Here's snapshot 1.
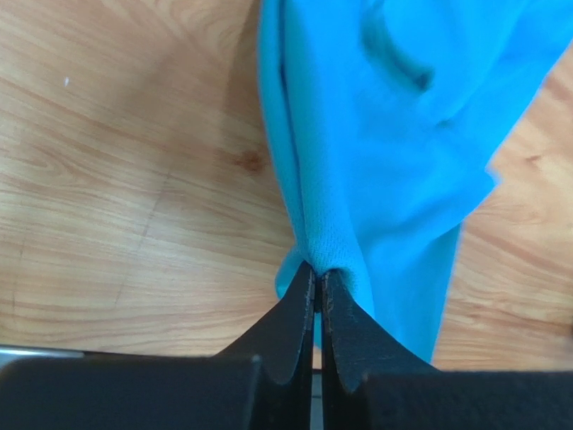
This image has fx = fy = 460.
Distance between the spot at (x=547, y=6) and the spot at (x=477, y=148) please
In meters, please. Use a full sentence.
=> From the spot at (x=547, y=6) to the spot at (x=477, y=148) it is 0.127 m.
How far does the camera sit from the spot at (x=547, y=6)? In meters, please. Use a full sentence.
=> From where the picture was taken, the spot at (x=547, y=6) is about 0.335 m away.
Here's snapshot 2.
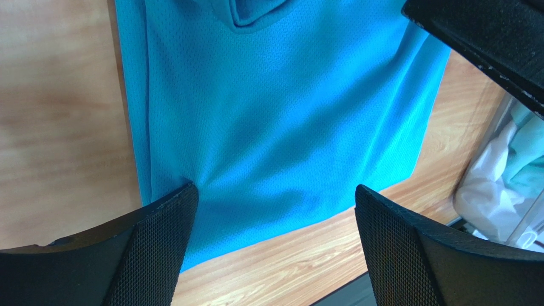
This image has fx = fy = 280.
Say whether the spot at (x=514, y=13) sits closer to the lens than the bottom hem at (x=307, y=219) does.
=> Yep
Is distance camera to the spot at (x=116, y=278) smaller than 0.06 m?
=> Nope
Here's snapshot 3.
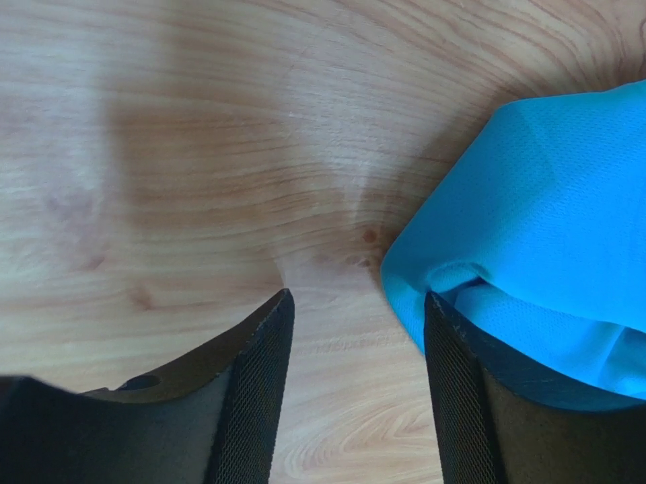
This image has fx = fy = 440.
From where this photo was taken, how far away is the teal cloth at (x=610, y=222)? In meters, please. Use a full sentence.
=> The estimated depth of the teal cloth at (x=610, y=222) from the camera is 0.140 m.
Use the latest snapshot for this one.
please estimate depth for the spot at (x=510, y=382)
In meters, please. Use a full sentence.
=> The distance between the camera and the spot at (x=510, y=382) comes out to 0.072 m.
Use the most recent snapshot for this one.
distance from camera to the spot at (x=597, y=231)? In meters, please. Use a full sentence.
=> The depth of the spot at (x=597, y=231) is 0.139 m.
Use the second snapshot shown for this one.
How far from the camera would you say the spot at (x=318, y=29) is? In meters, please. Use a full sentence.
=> The spot at (x=318, y=29) lies at roughly 0.139 m from the camera.
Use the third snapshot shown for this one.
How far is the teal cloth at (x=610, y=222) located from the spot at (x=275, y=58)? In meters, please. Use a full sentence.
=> The spot at (x=275, y=58) lies at a distance from the teal cloth at (x=610, y=222) of about 0.121 m.
